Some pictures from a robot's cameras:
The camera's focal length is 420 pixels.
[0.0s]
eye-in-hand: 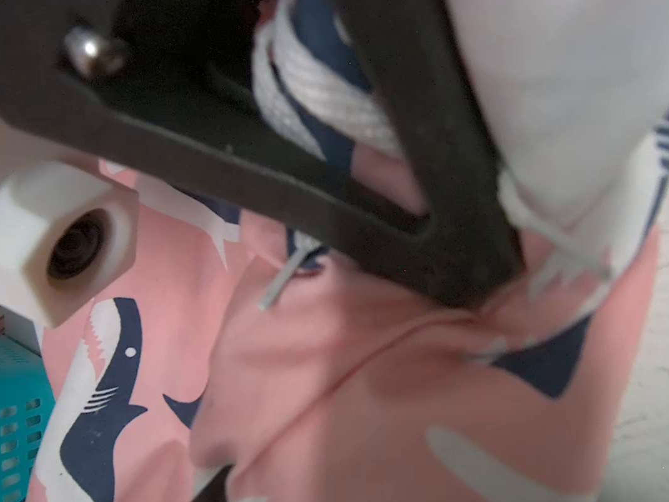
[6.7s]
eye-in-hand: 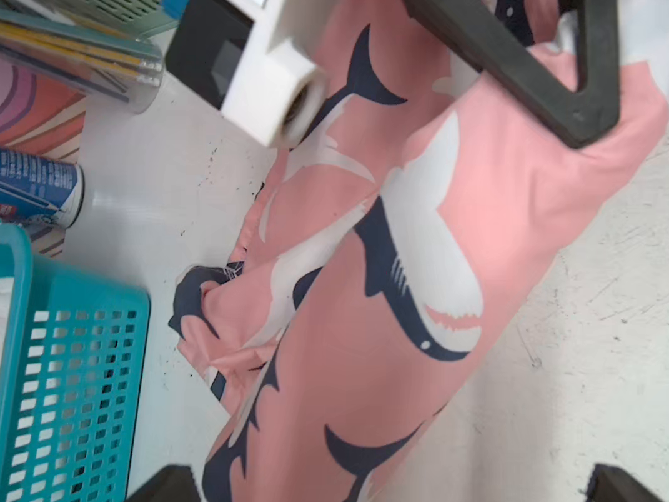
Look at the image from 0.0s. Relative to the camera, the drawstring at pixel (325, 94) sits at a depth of 6 cm.
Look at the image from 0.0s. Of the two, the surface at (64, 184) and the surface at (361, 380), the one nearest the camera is the surface at (361, 380).
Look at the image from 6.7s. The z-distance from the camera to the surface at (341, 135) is 26 cm.
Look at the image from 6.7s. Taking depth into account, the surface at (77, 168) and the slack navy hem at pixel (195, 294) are 28 cm apart.
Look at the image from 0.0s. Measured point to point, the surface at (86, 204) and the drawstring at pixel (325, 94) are 7 cm apart.
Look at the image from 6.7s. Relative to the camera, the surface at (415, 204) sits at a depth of 14 cm.
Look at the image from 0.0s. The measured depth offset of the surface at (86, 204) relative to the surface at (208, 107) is 3 cm.
